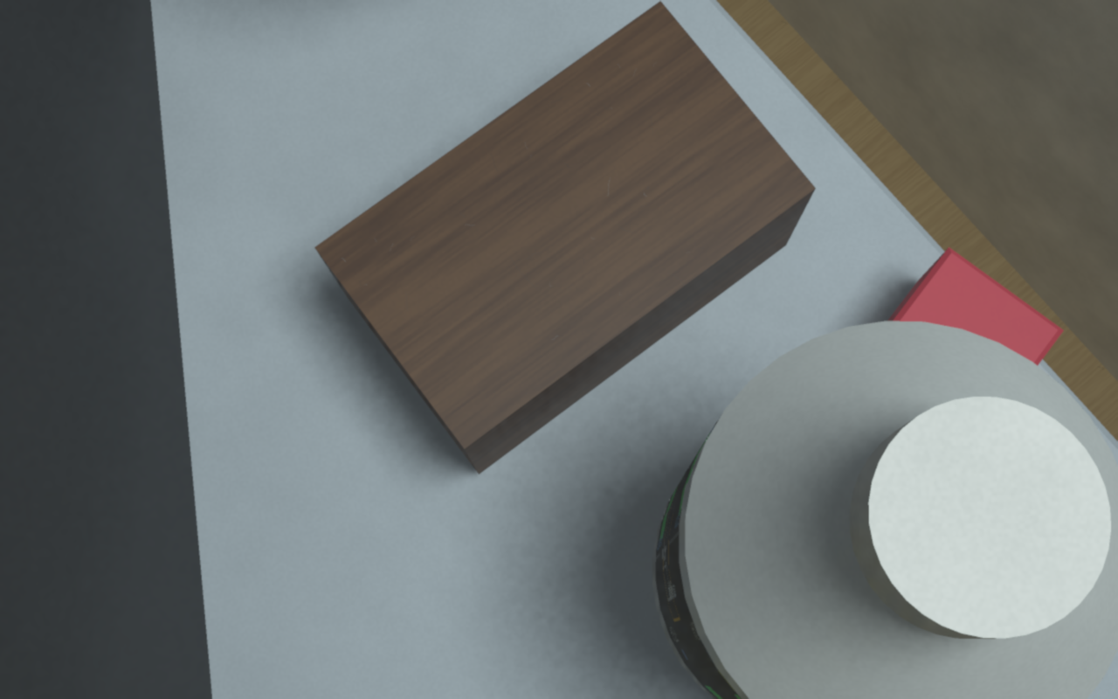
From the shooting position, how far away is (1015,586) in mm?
177

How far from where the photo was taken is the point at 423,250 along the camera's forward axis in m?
0.29

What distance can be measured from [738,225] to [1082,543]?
4.96 inches

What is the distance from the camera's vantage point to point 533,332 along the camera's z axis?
0.29 m

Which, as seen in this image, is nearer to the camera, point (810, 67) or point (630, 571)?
point (630, 571)

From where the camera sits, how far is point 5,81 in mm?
237

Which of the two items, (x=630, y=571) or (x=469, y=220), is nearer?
(x=469, y=220)

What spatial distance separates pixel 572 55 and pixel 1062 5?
1.956 feet

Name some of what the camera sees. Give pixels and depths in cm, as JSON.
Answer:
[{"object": "block", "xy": [569, 235], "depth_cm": 29.1}]

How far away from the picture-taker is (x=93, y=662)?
9.47 inches

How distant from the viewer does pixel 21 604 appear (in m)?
0.21

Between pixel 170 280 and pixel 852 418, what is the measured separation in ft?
0.60

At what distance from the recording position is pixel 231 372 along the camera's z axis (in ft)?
1.08

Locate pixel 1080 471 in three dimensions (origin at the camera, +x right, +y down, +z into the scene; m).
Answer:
(0.065, 0.015, 0.180)

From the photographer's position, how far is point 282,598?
319mm

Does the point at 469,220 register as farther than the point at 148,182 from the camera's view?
No

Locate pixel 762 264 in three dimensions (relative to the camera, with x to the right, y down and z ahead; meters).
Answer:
(0.047, -0.020, 0.333)

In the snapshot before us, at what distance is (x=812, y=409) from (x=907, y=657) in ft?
0.12
